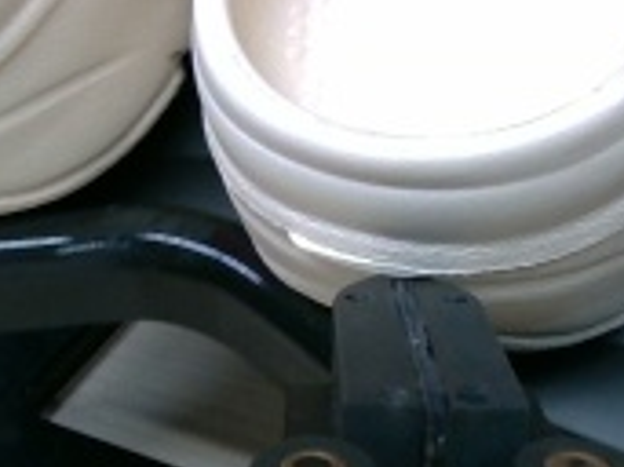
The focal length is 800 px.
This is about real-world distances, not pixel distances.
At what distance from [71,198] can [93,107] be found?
2.2 centimetres

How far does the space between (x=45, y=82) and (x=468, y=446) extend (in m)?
0.112

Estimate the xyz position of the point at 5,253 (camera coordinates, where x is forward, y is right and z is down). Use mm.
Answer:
(158, -60, 4)

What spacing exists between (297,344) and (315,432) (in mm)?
44

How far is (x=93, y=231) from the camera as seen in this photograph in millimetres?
157

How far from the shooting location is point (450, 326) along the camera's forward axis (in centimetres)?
9.0

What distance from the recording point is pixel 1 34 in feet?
0.466

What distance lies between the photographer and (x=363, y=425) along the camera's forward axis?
77mm

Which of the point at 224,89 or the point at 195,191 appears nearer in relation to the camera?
the point at 224,89

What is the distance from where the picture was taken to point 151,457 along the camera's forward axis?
9.37 inches

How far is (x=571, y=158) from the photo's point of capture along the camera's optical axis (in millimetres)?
113

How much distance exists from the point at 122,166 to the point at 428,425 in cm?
11.9

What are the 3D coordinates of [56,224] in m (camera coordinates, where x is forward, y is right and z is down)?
(0.160, -0.051, -0.002)

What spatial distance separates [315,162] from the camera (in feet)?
0.310

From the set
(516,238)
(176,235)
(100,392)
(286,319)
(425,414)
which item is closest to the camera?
(425,414)

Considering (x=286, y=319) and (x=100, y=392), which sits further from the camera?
(x=100, y=392)

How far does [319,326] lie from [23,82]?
72 mm

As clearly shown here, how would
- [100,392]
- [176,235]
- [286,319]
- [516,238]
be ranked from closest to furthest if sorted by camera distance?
[516,238] → [286,319] → [176,235] → [100,392]

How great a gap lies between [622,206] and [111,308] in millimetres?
98

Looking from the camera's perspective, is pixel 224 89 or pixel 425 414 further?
pixel 224 89

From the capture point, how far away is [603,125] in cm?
11.1

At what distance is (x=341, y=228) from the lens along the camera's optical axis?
101 millimetres

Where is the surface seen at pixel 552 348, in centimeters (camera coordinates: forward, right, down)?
(12.9, 4.0, 1.9)
